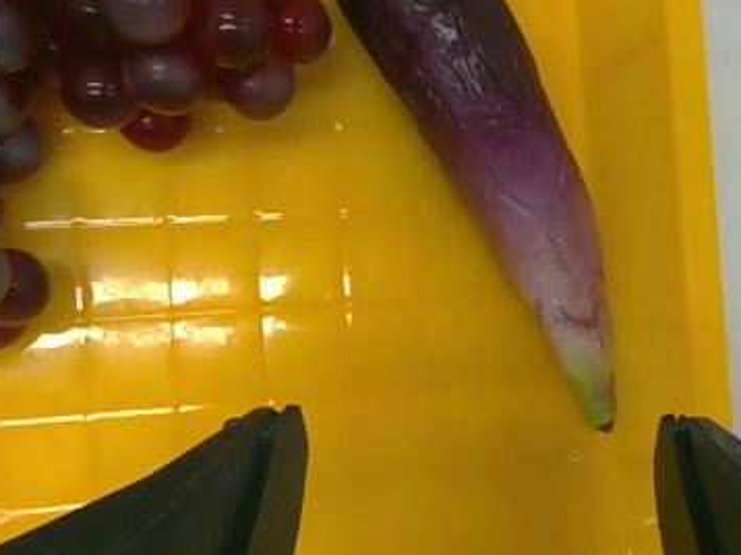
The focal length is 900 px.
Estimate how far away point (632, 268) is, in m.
0.276
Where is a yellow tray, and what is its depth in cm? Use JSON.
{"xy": [278, 274], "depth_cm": 27.6}
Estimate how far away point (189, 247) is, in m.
0.270
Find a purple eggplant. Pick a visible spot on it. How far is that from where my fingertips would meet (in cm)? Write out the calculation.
Where the fingertips would meet: pixel (476, 424), depth ≈ 14.9 cm
Purple eggplant: pixel (425, 9), depth ≈ 25.1 cm
Ahead = object depth - fingertip depth = 25.1 - 14.9 = 10.2 cm
Right of the fingertips ≈ -1.6 cm
Down from the fingertips ≈ -10.3 cm
Straight-line distance = sqrt(ahead^2 + right^2 + down^2) = sqrt(10.2^2 + (-1.6)^2 + (-10.3)^2) = 14.6 cm
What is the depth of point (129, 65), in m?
0.219
